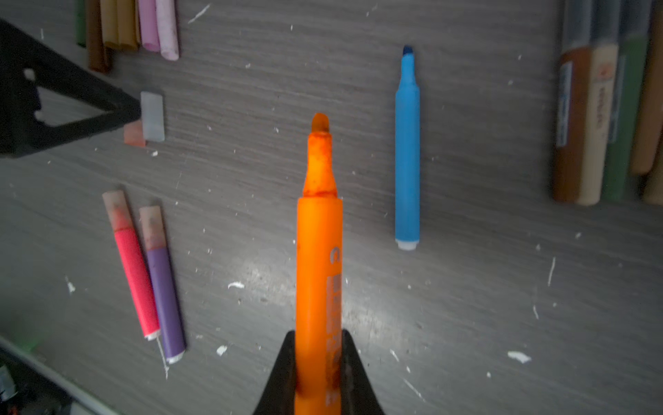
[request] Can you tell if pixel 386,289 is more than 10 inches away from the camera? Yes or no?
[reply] No.
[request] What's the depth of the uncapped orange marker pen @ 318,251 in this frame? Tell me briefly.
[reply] Roughly 2.8 inches.
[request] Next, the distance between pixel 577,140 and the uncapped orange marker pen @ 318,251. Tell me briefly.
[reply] Just about 6.5 inches.
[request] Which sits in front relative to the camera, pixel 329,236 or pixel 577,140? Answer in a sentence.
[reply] Pixel 329,236 is in front.
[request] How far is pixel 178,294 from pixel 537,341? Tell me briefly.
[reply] Just about 11.1 inches.
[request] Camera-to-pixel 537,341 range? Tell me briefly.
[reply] Close to 5.9 inches.
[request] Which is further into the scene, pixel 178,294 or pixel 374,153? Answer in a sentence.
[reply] Pixel 178,294, it's more distant.
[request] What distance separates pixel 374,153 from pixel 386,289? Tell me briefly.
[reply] Roughly 3.7 inches.
